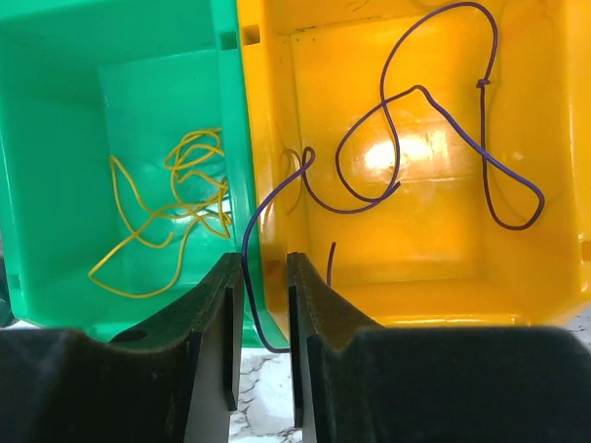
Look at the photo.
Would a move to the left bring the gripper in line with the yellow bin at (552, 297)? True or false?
False.
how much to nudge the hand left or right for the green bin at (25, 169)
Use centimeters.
11.6 cm left.
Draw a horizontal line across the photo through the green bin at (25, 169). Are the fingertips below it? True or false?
True.
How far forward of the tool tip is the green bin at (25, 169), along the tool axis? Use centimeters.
5.2 cm.
